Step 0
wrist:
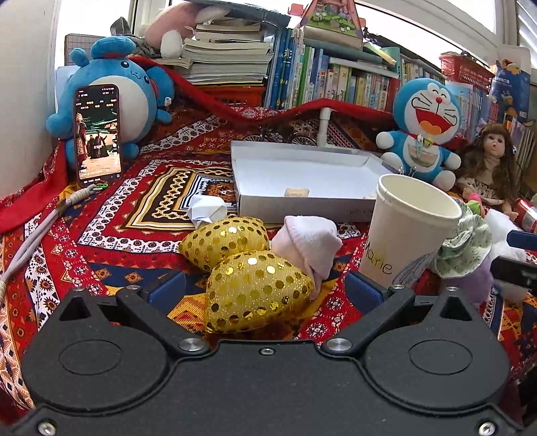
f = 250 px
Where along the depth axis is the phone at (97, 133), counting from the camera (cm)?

~31.0 centimeters

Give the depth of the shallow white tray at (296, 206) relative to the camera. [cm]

~27.2 centimeters

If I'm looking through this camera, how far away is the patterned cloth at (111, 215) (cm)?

~26.1 centimeters

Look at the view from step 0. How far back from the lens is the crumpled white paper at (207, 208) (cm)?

~23.9 centimeters

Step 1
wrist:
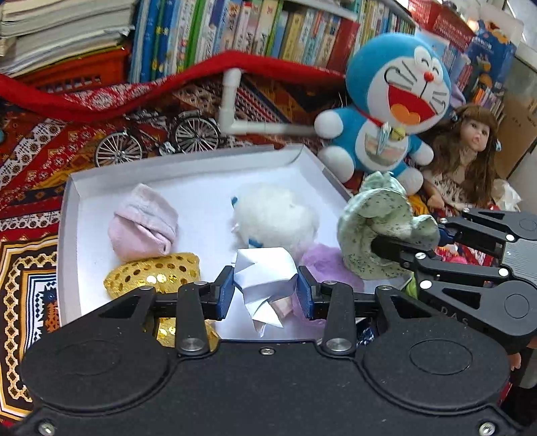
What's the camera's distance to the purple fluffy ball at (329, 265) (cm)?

~19.5 centimeters

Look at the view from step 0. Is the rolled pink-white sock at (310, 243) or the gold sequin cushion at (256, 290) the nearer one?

the gold sequin cushion

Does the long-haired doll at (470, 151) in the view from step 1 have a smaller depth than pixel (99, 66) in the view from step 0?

no

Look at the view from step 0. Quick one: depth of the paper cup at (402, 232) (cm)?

~15.9 centimeters

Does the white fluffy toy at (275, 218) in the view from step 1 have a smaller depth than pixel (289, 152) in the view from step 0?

yes

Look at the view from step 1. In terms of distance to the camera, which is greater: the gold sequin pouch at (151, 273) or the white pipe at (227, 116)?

the white pipe

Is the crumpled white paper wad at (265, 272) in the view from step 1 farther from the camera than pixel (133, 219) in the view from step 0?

no

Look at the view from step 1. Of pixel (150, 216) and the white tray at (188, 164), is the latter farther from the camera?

yes

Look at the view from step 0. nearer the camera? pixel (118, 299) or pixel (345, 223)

pixel (118, 299)

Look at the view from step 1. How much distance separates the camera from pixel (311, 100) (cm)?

~39.7 centimeters

